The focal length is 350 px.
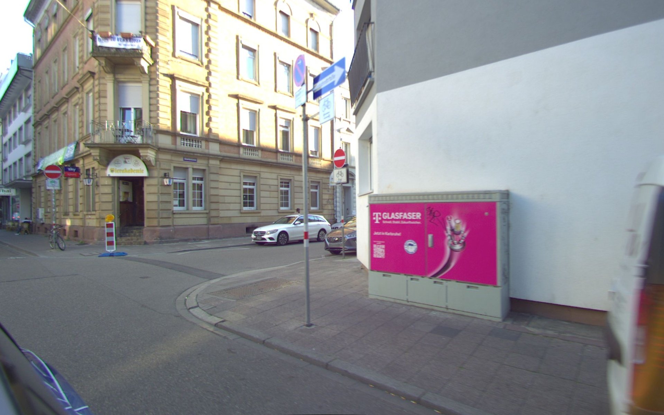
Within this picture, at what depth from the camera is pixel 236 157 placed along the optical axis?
65.0 ft

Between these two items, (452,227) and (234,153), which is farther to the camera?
(234,153)

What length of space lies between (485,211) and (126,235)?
54.9 ft

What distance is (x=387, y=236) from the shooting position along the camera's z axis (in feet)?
17.6

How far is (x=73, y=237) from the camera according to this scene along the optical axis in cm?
1937

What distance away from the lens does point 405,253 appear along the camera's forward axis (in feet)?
16.9

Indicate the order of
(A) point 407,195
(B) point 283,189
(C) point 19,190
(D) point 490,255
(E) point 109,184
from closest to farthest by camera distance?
(D) point 490,255 → (A) point 407,195 → (E) point 109,184 → (B) point 283,189 → (C) point 19,190

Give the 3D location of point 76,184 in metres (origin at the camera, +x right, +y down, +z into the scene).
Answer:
(-14.19, -1.20, 19.57)

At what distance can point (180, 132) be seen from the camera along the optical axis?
17488 mm

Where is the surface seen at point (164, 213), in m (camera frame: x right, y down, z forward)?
(-7.80, 0.32, 16.56)

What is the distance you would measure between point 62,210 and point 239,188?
37.1ft

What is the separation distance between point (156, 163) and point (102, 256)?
5170 millimetres

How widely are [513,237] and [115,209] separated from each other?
17103 millimetres

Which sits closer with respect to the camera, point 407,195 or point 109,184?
point 407,195

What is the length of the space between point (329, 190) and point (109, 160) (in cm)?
1426

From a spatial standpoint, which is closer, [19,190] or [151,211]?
[151,211]

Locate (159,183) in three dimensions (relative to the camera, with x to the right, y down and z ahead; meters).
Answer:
(-7.97, -1.03, 16.40)

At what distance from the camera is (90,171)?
17849mm

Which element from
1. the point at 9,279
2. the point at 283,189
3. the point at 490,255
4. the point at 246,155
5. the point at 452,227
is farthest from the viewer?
the point at 283,189

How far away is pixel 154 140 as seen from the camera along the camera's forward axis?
16.4 metres

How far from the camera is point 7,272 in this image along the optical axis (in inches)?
341

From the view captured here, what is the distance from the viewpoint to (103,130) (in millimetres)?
16141

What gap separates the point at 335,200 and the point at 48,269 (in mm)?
19147
